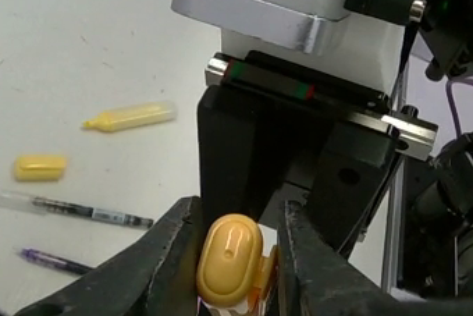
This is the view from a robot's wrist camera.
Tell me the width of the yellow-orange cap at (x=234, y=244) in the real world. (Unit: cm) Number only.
1.3
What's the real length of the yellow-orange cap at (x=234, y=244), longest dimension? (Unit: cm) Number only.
2.2
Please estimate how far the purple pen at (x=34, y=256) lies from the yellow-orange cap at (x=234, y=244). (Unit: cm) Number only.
40.1
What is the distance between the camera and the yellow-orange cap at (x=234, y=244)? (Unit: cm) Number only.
12.7
